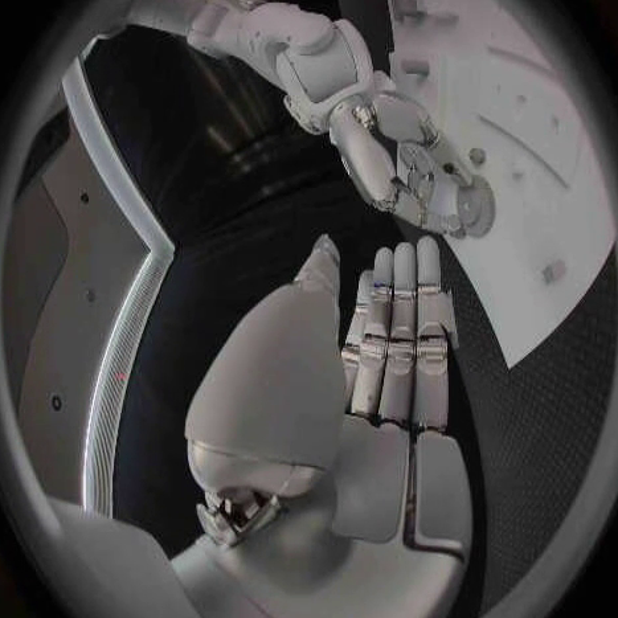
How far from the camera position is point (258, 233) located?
124.0 cm

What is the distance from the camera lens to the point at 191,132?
0.876 meters

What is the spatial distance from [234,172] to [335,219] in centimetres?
84.4

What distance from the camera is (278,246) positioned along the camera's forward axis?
1.115 m

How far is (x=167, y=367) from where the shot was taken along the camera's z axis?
1.000 meters

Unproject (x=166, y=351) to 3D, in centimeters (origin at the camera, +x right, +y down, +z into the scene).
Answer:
(-104.7, 24.8, 107.1)

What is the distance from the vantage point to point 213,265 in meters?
1.265

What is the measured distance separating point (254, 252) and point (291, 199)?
1.510 ft

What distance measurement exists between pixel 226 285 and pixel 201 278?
321 mm

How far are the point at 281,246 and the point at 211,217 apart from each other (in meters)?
0.856

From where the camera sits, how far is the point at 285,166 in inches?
46.25

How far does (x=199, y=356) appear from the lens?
0.955m

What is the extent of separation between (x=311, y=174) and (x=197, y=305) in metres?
1.131

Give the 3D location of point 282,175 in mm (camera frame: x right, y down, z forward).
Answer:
(-205, -811, 1223)

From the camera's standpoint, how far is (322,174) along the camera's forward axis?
3.997 ft

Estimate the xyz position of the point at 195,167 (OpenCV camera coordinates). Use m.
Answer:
(-0.899, -0.886, 1.089)

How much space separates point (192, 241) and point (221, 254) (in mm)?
624

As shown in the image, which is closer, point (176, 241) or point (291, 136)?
point (291, 136)

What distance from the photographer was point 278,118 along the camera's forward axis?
0.931 m

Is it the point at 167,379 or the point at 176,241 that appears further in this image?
the point at 176,241

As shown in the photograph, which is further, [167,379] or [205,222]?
[205,222]
